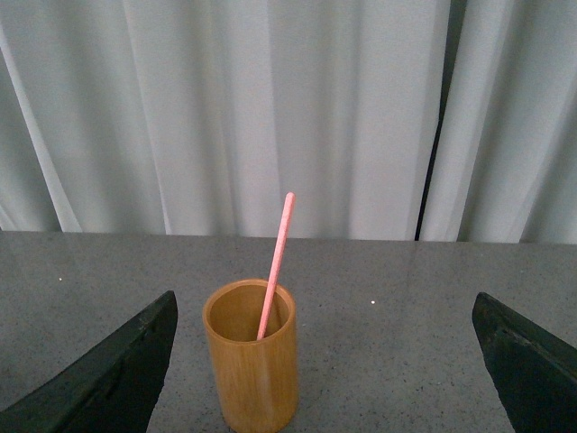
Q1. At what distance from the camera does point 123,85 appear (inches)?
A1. 22.4 inches or so.

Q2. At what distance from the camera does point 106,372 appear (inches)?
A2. 2.7 inches or so.

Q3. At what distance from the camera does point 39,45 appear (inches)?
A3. 20.2 inches or so.

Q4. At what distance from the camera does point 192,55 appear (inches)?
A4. 20.3 inches or so.

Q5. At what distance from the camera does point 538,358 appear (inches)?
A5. 3.0 inches or so.

